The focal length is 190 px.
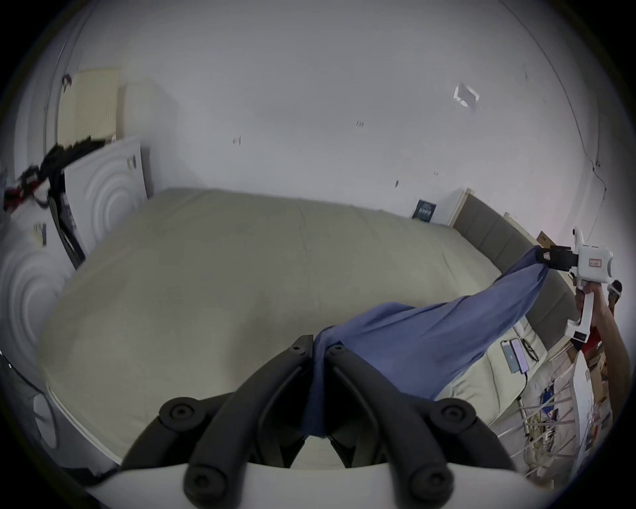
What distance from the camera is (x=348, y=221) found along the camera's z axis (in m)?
0.88

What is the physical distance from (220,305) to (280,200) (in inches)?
25.65

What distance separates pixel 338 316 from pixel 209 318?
0.31 m

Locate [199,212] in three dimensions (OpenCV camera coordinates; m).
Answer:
(-0.508, -0.185, 0.691)

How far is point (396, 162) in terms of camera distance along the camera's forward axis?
0.98 meters

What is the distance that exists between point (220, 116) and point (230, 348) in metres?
1.07

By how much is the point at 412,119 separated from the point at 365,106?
300 millimetres

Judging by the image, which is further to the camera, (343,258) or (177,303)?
(343,258)

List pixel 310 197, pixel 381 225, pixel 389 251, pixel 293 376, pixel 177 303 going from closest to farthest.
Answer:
pixel 293 376
pixel 177 303
pixel 389 251
pixel 381 225
pixel 310 197

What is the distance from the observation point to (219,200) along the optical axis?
2.664 ft

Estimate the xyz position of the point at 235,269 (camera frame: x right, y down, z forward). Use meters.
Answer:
(-0.235, 0.040, 0.501)

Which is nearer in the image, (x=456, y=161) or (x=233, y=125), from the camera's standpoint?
(x=233, y=125)

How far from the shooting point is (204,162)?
2.887ft

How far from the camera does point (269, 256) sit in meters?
0.57

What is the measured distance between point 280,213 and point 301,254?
0.960ft

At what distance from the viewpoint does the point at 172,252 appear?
1.591ft

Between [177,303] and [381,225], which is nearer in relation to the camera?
[177,303]

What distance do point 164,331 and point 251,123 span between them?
3.253 feet

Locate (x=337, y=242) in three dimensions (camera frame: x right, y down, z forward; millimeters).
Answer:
(73, -48, 711)

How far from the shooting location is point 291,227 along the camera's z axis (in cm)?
73.4

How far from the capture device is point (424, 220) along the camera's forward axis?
1250mm

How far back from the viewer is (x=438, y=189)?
1099mm

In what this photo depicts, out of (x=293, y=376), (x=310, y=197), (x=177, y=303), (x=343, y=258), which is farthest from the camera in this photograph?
(x=310, y=197)
